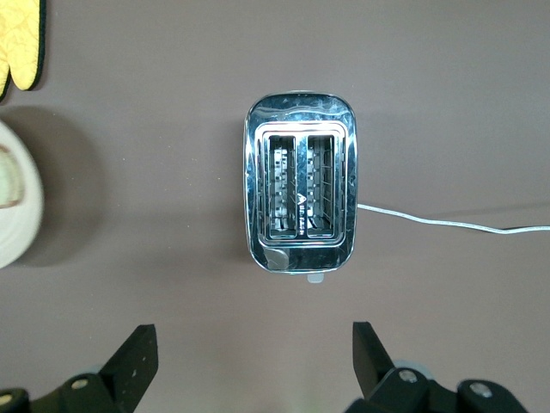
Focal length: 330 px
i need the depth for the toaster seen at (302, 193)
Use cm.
That's 45.7 cm.

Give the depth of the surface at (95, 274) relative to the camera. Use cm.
65.4 cm or so.

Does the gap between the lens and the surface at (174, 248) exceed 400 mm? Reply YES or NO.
YES

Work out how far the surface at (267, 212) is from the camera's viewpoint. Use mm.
It's about 458 mm away.

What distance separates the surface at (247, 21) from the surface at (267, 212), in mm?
About 369 mm apart.

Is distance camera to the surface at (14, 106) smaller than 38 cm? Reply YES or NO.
NO

